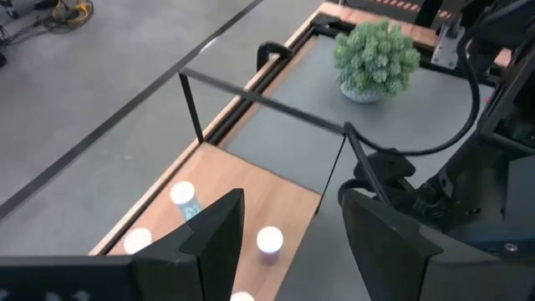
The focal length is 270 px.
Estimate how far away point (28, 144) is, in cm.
151.1
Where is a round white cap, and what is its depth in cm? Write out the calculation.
Location: (182, 191)
Edge pixels: (170, 193), (194, 193)
Apparent size = 194 - 170 = 24 px
Actual size ≈ 2.6 cm
Distance from the camera = focal length · actual size / apparent size = 270 · 2.6 / 24 = 29.2 cm
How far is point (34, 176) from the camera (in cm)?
139.2
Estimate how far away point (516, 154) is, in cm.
16.3
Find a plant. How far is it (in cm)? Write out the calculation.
Location: (376, 53)
Edge pixels: (334, 52), (418, 61)
Apparent size = √((418 - 334)² + (61 - 52)²) = 84 px
Actual size ≈ 13.8 cm
Distance from the camera = focal length · actual size / apparent size = 270 · 13.8 / 84 = 44.4 cm
